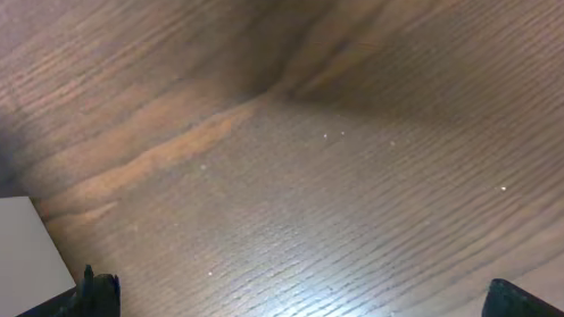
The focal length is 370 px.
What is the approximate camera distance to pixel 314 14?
237mm

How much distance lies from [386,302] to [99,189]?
0.201 metres

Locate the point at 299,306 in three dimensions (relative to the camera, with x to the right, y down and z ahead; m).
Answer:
(0.011, 0.094, 0.231)

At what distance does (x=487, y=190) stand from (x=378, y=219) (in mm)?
69

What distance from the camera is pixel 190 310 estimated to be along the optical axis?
9.44 inches

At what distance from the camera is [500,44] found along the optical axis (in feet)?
0.726

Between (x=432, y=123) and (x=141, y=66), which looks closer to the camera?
(x=432, y=123)

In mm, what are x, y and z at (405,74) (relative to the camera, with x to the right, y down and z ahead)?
(77, -52, 228)

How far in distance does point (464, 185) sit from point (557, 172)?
0.056m

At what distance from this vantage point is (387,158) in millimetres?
228

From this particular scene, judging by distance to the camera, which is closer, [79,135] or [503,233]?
[503,233]

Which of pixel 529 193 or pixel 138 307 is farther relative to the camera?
pixel 138 307

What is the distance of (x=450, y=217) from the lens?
0.222 meters

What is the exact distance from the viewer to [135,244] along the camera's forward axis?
246 mm

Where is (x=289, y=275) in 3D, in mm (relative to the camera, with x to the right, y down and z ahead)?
(5, 75, 233)

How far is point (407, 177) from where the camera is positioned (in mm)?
226

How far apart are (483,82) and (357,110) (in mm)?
79

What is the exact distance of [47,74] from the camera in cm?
25.9

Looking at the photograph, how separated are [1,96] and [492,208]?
333 mm

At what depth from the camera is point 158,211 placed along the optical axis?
24.5 centimetres

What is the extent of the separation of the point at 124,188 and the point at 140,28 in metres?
0.106
